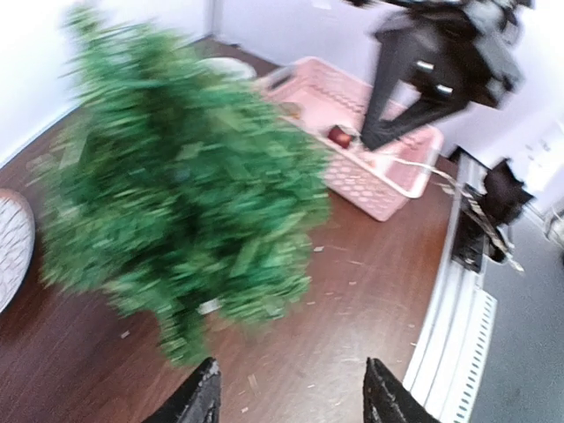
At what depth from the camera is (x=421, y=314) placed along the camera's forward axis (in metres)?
0.374

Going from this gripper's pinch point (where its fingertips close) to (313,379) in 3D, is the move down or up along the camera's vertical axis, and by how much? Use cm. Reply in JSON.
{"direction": "down", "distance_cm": 12.7}

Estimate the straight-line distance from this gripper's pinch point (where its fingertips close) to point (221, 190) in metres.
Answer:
0.079

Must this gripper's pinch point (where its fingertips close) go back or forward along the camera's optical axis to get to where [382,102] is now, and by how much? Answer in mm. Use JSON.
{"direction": "forward", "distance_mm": 71}

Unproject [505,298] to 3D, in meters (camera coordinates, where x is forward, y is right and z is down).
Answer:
(0.414, 0.377, 0.136)

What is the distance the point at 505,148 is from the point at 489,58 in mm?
574

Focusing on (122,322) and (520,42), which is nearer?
(122,322)

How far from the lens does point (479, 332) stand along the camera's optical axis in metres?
0.372

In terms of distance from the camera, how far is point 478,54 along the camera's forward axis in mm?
121

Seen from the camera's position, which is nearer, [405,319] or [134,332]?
[134,332]

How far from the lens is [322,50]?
2.008 ft

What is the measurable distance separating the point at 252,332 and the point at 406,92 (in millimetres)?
521

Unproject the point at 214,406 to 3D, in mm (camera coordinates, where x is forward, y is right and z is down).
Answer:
(85, -26, 63)

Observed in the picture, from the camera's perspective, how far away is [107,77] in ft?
0.309

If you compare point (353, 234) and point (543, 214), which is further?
point (543, 214)

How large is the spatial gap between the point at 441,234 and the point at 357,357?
25.9cm

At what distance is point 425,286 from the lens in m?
0.398

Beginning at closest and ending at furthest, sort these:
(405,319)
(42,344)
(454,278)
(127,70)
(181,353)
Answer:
(127,70) < (181,353) < (42,344) < (405,319) < (454,278)

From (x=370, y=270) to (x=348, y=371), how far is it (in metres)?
0.140

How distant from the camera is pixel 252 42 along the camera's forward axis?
682 mm

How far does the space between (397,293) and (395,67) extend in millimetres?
314

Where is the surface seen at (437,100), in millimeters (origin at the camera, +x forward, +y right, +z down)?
(168, 97, -79)

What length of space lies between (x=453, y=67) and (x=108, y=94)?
18.1cm

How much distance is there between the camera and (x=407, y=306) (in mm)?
377

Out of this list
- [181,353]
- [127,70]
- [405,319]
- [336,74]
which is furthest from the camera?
[336,74]

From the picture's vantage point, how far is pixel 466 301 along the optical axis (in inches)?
15.62

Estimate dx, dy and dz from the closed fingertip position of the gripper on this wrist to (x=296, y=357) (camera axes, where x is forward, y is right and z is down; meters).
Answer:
(0.222, 0.006, 0.103)
